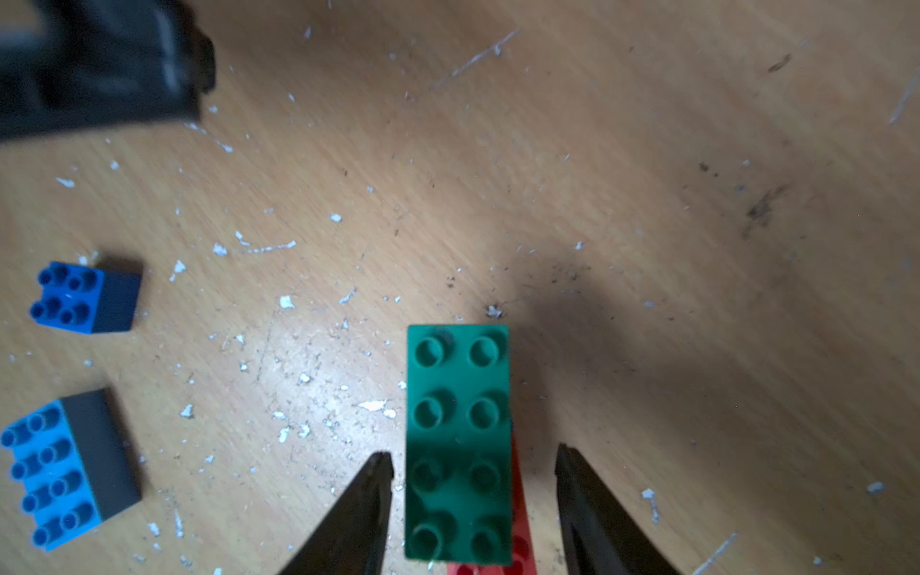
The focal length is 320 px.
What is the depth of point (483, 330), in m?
0.086
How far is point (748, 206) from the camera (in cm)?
17.1
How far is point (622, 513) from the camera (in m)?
0.068
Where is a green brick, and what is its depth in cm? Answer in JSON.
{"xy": [458, 426], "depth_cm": 8.3}
